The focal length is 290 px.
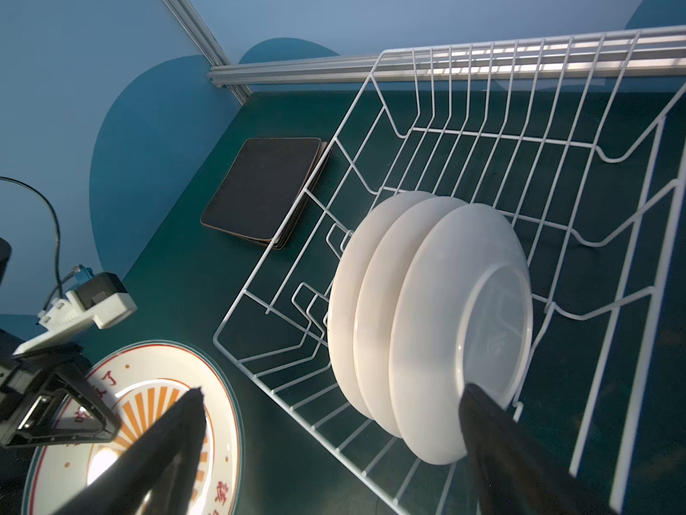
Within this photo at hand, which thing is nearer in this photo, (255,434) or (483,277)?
(483,277)

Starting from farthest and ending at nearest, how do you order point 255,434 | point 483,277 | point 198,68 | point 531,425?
1. point 198,68
2. point 255,434
3. point 531,425
4. point 483,277

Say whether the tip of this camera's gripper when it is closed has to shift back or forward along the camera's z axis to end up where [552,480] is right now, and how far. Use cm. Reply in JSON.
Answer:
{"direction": "back", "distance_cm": 3.2}

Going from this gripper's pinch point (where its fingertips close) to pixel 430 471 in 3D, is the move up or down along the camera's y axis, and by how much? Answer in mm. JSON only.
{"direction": "down", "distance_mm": 154}

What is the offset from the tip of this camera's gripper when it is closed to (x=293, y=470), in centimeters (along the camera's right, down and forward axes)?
(-5.2, 18.8, 25.5)

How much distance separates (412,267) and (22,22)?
2.476 feet

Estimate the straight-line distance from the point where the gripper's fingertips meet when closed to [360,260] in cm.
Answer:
12.9

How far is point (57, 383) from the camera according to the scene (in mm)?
248

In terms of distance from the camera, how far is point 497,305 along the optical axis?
23.5 centimetres

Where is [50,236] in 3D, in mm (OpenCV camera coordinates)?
(-606, -40, 556)

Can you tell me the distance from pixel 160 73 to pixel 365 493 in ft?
2.747

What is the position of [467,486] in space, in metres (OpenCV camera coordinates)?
(0.116, 0.201, 0.296)

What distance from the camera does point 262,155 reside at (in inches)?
21.67

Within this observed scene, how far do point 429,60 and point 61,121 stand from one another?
687mm

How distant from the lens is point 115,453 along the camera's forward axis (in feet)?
0.863

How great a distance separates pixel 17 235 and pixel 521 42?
87.9 centimetres

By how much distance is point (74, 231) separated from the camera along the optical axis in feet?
1.920

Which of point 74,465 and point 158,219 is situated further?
point 158,219

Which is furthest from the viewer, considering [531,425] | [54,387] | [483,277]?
[531,425]

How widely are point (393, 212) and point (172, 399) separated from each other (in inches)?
10.13

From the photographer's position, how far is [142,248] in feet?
2.308

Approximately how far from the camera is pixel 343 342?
0.216 m

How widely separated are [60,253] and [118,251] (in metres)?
0.105

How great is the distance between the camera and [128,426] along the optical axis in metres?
0.264

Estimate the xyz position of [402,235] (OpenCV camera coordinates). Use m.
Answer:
(0.044, -0.016, 0.217)

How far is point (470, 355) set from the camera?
0.215m

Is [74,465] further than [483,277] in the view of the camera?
Yes
